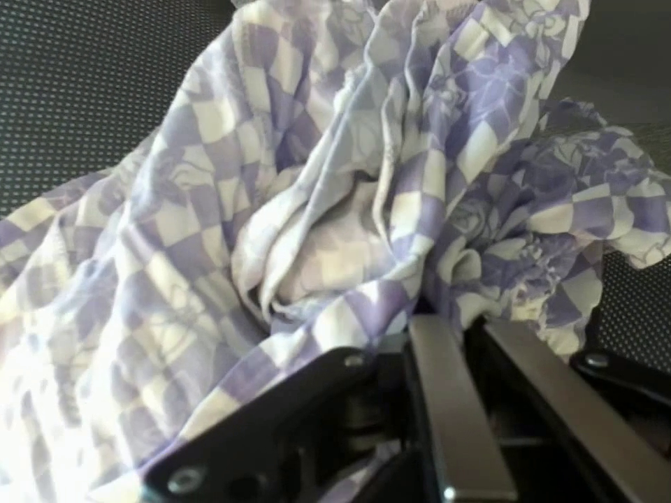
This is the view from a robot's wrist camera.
Estimate depth: the spot at (198, 480). Answer in inches. Format: JSON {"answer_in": 3.2}
How far would I have to move to get from the spot at (460, 399) to the spot at (315, 411) in a straight line, in inches? Format: JSON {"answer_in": 1.1}
Can you tell how far the spot at (460, 399) is from the camera, in inches? Format: JSON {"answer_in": 3.8}
